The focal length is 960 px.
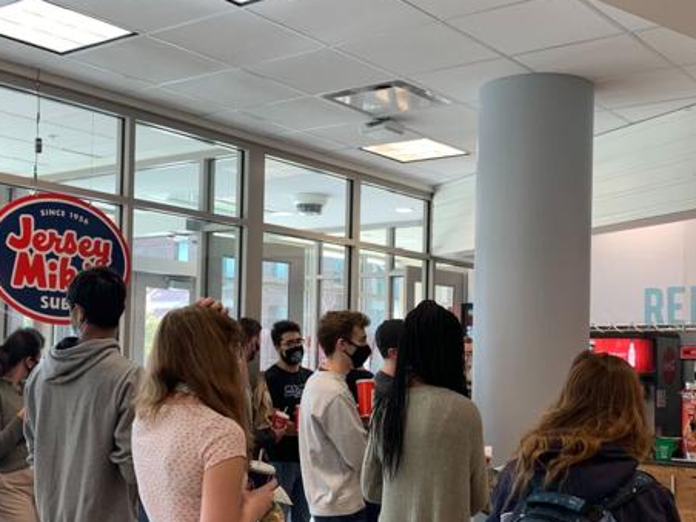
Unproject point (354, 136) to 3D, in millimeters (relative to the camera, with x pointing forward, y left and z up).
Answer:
(6668, -47, 847)

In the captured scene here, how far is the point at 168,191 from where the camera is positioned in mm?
6001

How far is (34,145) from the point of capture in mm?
5302

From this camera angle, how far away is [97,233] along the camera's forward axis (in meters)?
5.37

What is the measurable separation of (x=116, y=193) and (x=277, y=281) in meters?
1.57

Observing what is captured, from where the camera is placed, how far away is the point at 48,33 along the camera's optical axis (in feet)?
15.5

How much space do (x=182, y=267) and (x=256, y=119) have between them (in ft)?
3.47

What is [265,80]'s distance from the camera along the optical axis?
5.47 meters

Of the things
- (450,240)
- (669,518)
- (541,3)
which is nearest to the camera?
(669,518)

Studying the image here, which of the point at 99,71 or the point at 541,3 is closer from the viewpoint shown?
the point at 541,3

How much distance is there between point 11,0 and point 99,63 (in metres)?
0.88

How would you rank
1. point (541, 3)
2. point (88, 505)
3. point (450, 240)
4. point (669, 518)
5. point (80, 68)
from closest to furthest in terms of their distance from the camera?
point (669, 518), point (88, 505), point (541, 3), point (80, 68), point (450, 240)

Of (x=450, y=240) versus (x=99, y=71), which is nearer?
(x=99, y=71)

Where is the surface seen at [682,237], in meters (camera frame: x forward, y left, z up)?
(10.21, -3.52, 0.24)

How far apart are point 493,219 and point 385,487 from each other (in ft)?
9.54

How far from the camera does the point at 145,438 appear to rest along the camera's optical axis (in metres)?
2.18

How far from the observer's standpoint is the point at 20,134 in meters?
5.27

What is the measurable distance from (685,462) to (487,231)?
3310 mm

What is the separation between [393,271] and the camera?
7948 mm

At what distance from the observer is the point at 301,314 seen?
7100mm

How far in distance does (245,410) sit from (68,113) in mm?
3725

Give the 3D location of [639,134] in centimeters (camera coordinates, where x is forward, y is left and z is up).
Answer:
(643, -192, 83)

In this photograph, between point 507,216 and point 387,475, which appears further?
point 507,216
